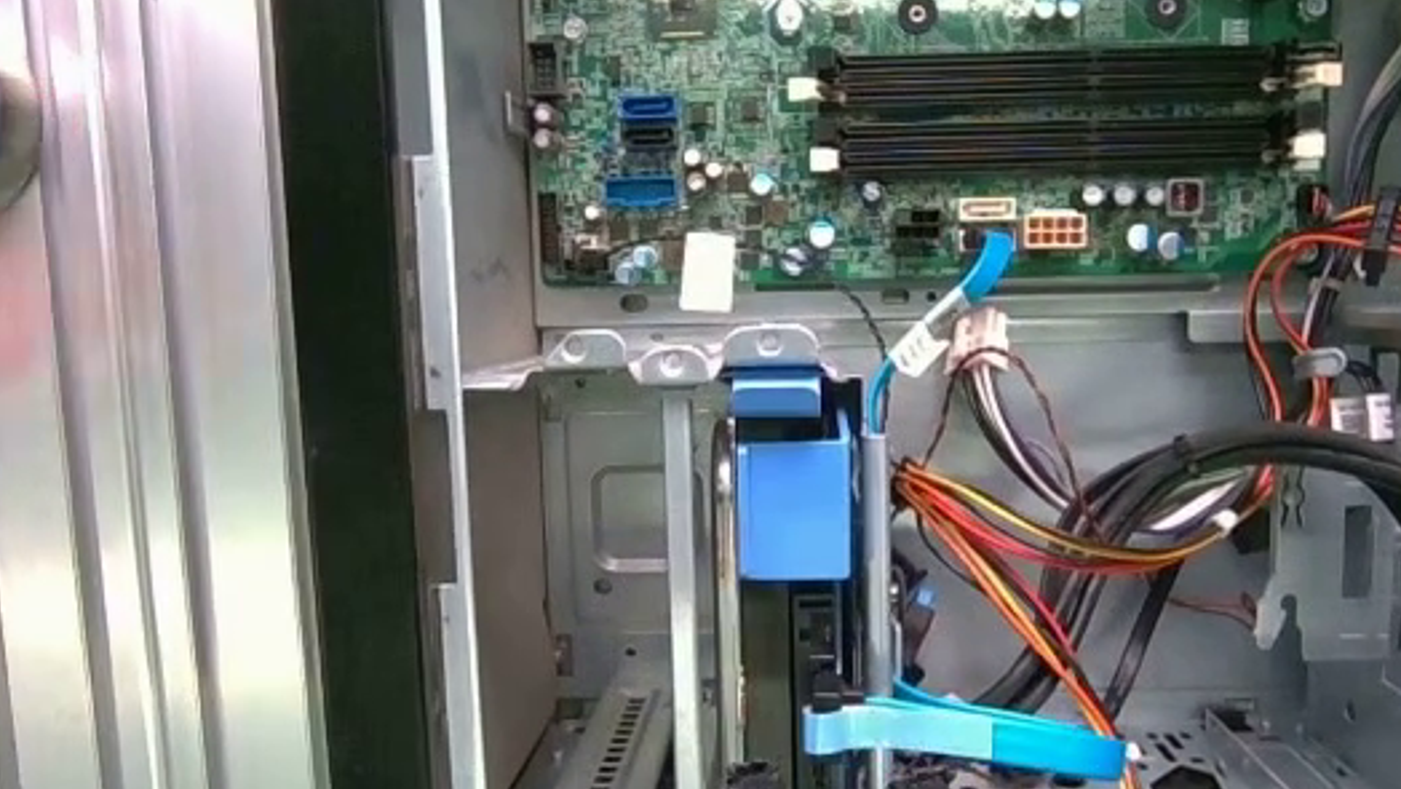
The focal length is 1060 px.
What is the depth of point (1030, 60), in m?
0.322
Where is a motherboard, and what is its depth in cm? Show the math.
Position in the image: (854, 20)
Opposite edges: (530, 32), (1332, 32)
Size in pixels = 1332 − 530 = 802 px
Actual size ≈ 24.9 cm
Depth = focal length × actual size ÷ size in pixels = 1060 × 24.9 ÷ 802 = 32.9 cm
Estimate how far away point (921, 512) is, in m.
0.306
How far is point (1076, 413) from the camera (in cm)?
35.1
